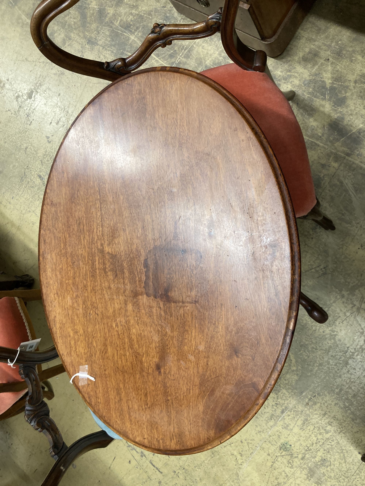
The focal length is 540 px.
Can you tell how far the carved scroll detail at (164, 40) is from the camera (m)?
1.29
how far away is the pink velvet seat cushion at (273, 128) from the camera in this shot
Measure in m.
1.34
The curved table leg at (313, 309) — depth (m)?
1.56
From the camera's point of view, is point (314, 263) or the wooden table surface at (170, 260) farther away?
point (314, 263)
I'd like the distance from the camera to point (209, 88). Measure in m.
1.16
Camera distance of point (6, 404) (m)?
1.64
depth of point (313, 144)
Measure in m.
1.76
